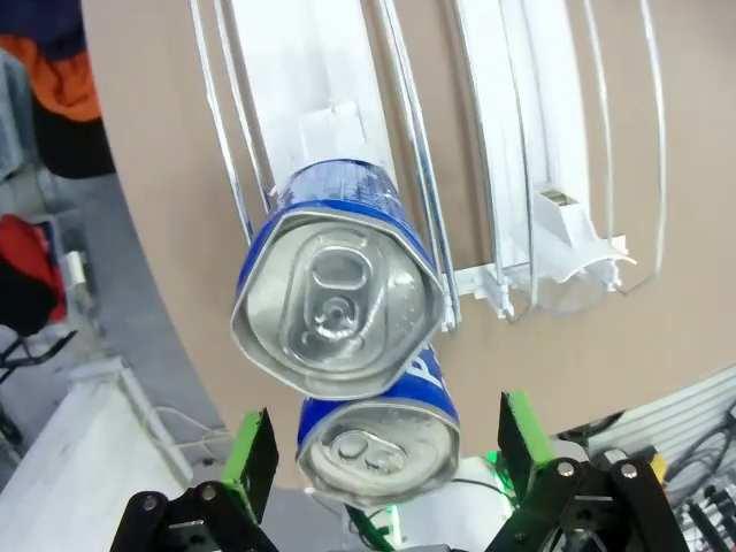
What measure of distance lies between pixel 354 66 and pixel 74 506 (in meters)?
1.401

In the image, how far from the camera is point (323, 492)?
0.427ft

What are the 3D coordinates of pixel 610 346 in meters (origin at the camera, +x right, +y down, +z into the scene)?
(0.184, 0.039, 0.292)

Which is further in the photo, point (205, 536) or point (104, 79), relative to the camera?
point (104, 79)

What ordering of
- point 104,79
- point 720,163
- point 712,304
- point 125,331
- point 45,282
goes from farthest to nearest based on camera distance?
point 125,331 → point 45,282 → point 712,304 → point 720,163 → point 104,79

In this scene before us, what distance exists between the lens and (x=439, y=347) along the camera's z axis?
0.279 metres

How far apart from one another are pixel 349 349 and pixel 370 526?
0.504 meters

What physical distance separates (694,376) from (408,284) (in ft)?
1.260

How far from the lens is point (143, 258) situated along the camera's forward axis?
116.4cm

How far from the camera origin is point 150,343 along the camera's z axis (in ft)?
4.236

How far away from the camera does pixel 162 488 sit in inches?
55.87

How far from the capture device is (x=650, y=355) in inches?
11.85

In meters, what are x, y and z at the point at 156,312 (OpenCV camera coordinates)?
(-0.725, 0.048, 1.244)

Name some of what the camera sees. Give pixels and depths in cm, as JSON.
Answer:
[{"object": "dispenser", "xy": [524, 128], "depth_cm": 20.9}]

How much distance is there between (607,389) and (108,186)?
1322 millimetres

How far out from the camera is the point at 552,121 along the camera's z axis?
207mm

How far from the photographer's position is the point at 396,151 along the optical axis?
0.217 m

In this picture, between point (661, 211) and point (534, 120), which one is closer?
point (534, 120)
